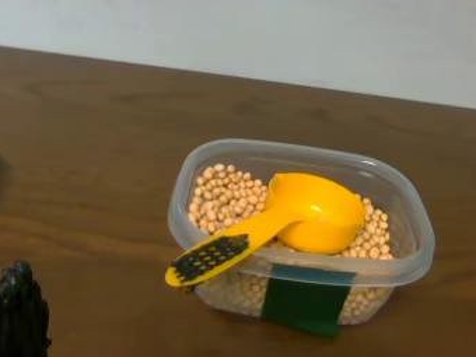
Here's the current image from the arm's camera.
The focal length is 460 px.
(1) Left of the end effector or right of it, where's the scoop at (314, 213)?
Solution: Right
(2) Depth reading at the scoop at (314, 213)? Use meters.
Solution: 0.284 m
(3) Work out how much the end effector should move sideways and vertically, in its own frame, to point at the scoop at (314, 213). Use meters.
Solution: Right by 0.032 m, down by 0.083 m
